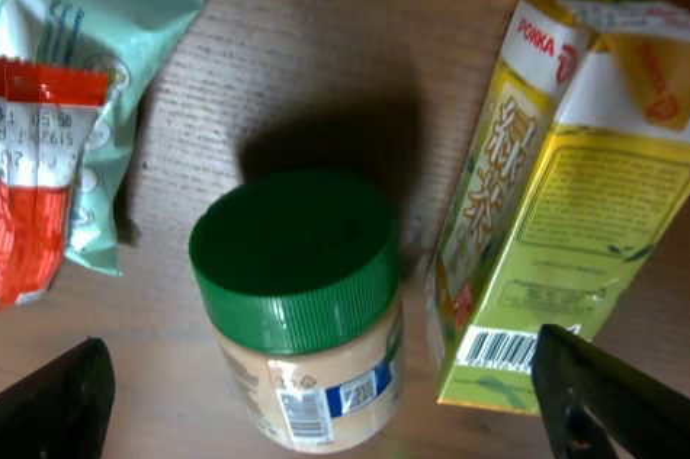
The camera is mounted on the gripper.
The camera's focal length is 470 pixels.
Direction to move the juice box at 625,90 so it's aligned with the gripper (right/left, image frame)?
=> Left.
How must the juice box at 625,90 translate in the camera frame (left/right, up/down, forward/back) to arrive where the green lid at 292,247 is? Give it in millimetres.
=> 72 millimeters to the left, 37 millimeters down and 39 millimeters forward.
